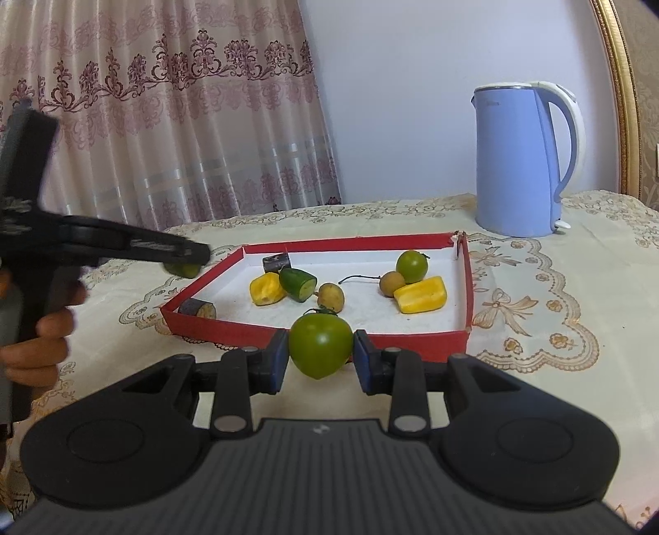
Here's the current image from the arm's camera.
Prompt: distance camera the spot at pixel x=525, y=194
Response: 369 mm

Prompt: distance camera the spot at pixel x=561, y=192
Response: 336 mm

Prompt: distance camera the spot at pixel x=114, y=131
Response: 826 mm

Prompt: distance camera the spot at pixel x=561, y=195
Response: 340 mm

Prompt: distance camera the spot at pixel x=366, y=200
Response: 1437 mm

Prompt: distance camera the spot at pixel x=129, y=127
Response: 897 mm

